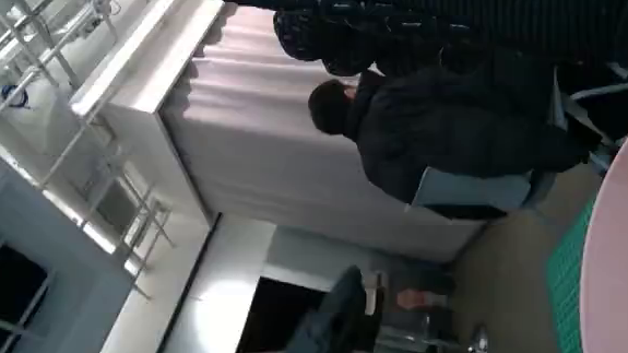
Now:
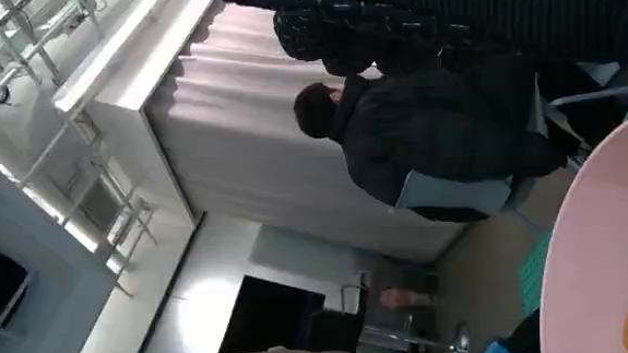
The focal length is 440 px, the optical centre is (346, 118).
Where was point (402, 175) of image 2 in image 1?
[418, 172]
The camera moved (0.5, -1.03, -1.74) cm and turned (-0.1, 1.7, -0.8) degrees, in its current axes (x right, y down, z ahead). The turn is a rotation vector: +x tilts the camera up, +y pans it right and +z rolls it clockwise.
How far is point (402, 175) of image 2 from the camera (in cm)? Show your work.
In image 1: (418, 172)
Lens distortion: small
Corrected for the turn = (418, 172) rotated by (0.1, -1.7, 0.8) degrees = (404, 172)
Shift in y = 172 - 175 = -3 px, too small to triangulate
Depth by eye: about 116.7 cm
